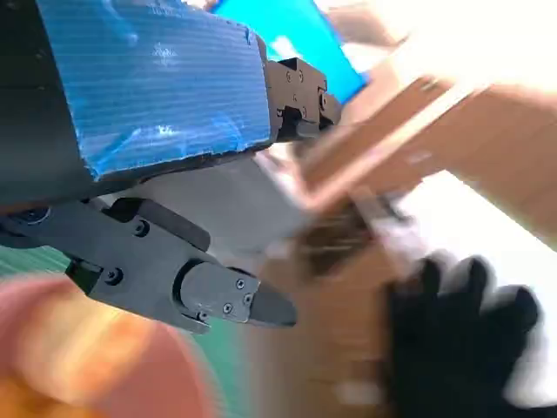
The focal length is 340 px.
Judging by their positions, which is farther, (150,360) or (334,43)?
(334,43)

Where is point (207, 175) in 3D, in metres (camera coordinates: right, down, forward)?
(-0.206, -0.105, 1.008)

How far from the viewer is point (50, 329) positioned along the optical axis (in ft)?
0.757

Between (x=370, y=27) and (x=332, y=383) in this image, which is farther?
(x=370, y=27)

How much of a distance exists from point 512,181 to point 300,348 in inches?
72.35

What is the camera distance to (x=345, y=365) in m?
2.115

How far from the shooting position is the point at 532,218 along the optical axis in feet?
6.676

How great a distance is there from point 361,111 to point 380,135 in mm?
895

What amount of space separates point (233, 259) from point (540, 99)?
2866mm

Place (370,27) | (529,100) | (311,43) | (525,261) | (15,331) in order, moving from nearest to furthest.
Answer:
(15,331) < (311,43) < (525,261) < (529,100) < (370,27)

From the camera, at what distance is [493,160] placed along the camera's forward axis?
2.528m

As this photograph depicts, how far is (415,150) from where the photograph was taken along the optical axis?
3.248 meters

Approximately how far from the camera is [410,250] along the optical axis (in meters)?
2.453

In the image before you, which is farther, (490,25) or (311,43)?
(490,25)

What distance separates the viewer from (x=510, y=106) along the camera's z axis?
110.51 inches

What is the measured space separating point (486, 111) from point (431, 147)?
0.526 m

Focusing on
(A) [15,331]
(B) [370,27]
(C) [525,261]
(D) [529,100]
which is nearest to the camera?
(A) [15,331]

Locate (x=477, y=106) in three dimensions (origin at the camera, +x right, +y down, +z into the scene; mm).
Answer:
(1824, -953, 3086)

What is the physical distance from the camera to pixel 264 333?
2319 millimetres

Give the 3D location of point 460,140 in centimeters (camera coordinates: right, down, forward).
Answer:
(158.0, -60.8, 292.1)

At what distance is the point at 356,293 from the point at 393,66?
3293 mm

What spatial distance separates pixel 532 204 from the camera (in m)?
2.091

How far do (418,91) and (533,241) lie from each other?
2.580m
